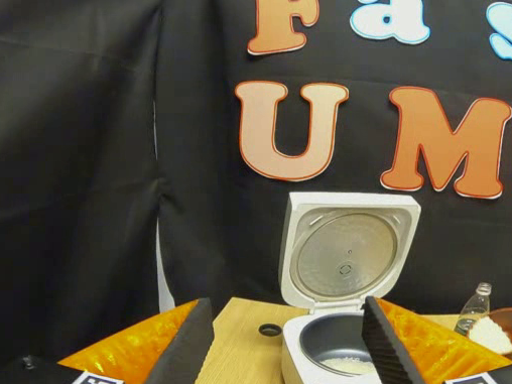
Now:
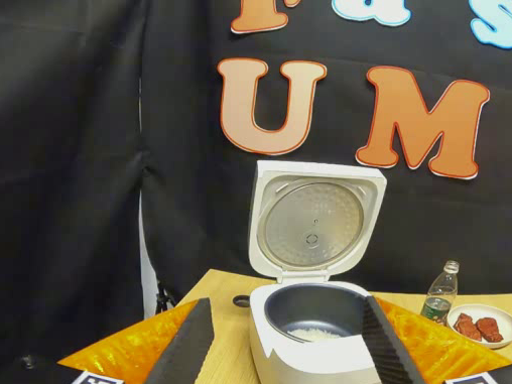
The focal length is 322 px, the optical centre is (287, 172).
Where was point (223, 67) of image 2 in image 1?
[241, 90]
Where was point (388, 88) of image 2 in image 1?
[411, 109]
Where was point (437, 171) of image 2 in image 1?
[463, 192]
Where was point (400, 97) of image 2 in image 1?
[424, 118]
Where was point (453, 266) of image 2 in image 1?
[485, 288]
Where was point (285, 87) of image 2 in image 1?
[306, 110]
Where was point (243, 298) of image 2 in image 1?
[271, 327]
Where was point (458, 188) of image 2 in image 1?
[483, 208]
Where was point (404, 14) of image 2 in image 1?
[424, 31]
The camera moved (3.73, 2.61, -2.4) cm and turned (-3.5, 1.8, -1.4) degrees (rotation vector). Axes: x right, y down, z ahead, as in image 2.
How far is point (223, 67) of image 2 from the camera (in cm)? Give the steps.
Same point in image 1: (241, 90)
Lens distortion: too large to triangulate
Depth by eye ~ 92.3 cm
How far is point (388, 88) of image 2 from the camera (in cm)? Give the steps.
Same point in image 1: (411, 109)
Lens distortion: too large to triangulate
Depth by eye ~ 83.6 cm
